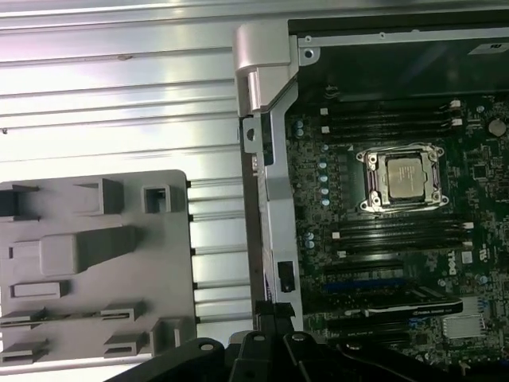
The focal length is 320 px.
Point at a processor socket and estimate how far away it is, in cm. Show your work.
Location: (402, 173)
Edges: (366, 181), (439, 175)
Size in pixels = sqrt((439 - 366)**2 + (181 - 175)**2) = 73 px
Physical size ~ 8.5 cm
Distance from the camera = focal length * physical size / size in pixels = 320 * 8.5 / 73 = 37.3 cm
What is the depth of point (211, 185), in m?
0.37
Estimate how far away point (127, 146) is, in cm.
37.1
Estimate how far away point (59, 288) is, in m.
0.34
